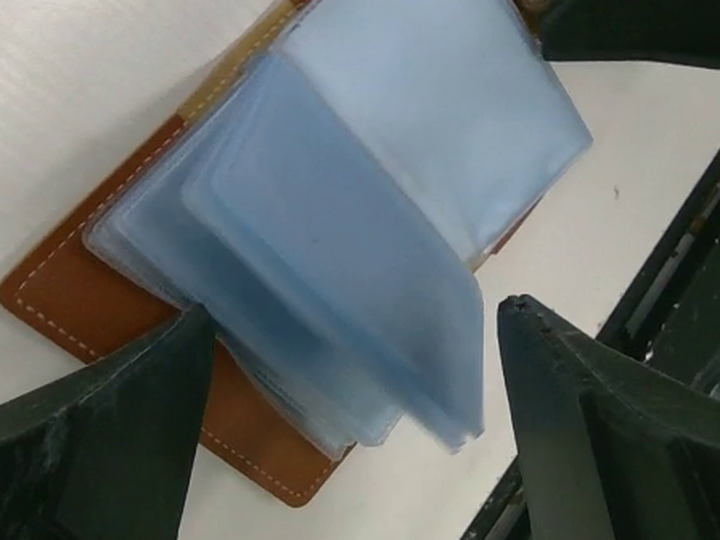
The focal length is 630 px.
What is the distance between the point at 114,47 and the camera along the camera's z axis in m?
0.143

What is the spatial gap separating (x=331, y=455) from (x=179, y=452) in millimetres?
72

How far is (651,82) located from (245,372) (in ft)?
0.604

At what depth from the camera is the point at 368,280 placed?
0.148 meters

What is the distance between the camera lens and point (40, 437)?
7.7cm

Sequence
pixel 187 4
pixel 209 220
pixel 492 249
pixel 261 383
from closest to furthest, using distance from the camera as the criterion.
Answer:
pixel 209 220, pixel 187 4, pixel 261 383, pixel 492 249

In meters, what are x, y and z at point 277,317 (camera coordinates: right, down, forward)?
(-0.019, 0.011, 0.151)

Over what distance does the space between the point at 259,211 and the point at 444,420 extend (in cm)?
6.7

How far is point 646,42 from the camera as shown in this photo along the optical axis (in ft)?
0.508

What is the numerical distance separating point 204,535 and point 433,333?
0.289ft

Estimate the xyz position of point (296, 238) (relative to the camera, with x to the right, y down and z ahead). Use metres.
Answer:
(-0.013, -0.007, 0.135)

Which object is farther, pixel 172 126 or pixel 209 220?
pixel 172 126

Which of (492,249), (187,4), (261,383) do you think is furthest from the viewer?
(492,249)

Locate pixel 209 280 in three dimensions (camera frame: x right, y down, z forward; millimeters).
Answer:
(-34, 2, 145)

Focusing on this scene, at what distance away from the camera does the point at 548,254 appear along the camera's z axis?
0.224m

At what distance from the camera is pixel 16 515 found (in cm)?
7.3

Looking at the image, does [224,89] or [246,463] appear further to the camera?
[246,463]

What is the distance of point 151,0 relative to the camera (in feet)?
0.473

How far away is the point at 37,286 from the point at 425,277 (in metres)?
0.092

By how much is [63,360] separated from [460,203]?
4.42 inches

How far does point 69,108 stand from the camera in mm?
141

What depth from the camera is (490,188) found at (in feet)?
0.616
